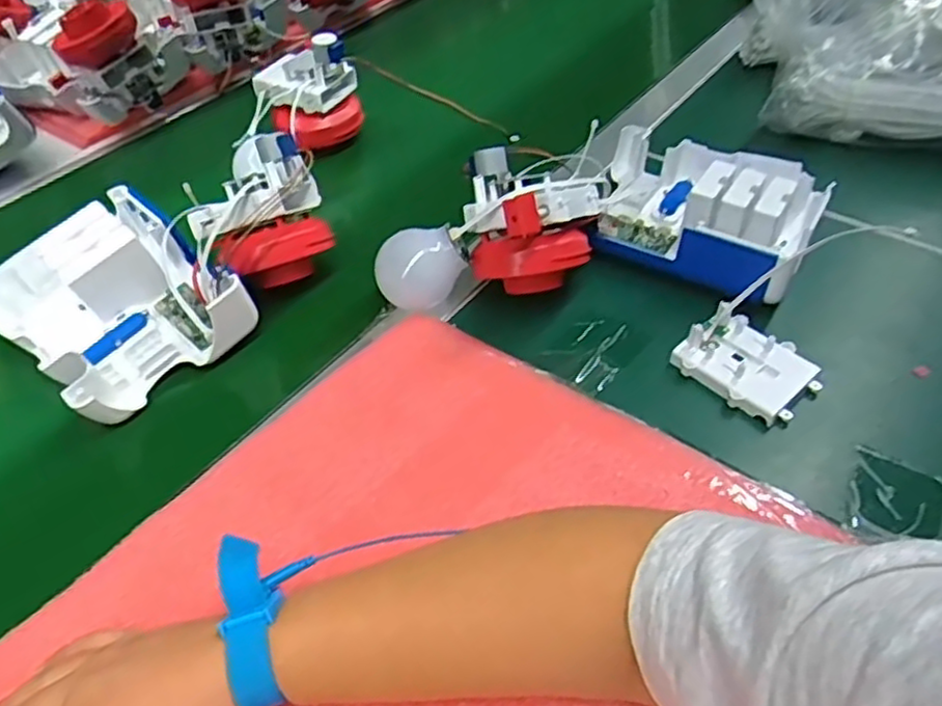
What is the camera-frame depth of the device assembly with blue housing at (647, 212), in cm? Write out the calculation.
Edge pixels: (475, 161), (812, 236)
Actual span across the line of sight ~ 26.6 cm
Apparent span = sqrt((812 - 475)**2 + (236 - 161)**2) = 345 px
Focal length ~ 720 px
Depth = focal length * actual span / apparent span = 720 * 26.6 / 345 = 55.5 cm
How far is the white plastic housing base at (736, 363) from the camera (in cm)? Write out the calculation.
Edge pixels: (679, 342), (792, 419)
Actual span across the line of sight ~ 9.4 cm
Apparent span = sqrt((792 - 679)**2 + (419 - 342)**2) = 137 px
Depth = focal length * actual span / apparent span = 720 * 9.4 / 137 = 49.4 cm
